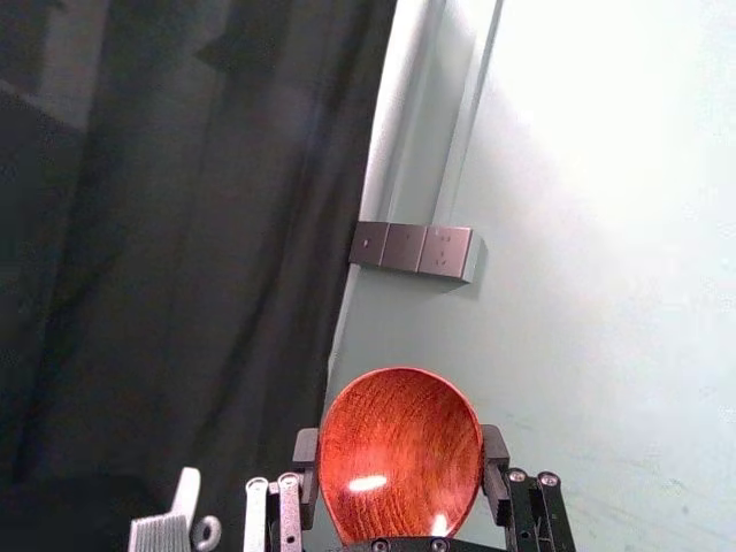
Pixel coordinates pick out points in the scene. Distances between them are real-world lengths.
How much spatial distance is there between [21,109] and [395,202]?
0.641 meters

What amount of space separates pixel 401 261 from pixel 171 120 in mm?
469

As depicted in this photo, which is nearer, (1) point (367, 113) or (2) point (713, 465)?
(2) point (713, 465)

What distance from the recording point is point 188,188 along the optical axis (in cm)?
78.8

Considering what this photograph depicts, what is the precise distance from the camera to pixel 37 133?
2.149 ft

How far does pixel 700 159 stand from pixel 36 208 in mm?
935

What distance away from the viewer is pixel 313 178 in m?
0.929

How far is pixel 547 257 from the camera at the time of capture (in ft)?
2.289

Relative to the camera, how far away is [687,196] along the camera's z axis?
0.594m

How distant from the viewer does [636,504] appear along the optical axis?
1.849 ft

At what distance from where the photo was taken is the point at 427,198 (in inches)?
35.44

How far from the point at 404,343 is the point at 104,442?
536 millimetres

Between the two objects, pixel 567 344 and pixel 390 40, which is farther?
pixel 390 40

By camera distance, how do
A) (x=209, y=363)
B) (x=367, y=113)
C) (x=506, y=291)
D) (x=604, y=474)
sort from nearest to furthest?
(x=604, y=474) → (x=506, y=291) → (x=209, y=363) → (x=367, y=113)

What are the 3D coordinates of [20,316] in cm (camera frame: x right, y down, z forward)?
(-51.5, 5.9, 66.5)

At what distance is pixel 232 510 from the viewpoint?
2.865 ft

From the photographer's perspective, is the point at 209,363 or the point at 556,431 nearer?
the point at 556,431

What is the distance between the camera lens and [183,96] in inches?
30.22

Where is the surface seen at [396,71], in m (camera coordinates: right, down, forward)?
(0.065, -0.461, 1.013)

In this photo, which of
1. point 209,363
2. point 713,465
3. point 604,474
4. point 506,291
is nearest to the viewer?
point 713,465

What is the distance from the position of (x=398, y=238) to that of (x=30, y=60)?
631 millimetres

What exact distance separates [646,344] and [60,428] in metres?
0.873

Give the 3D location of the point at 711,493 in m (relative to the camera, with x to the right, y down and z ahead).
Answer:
(0.398, 0.251, 0.520)
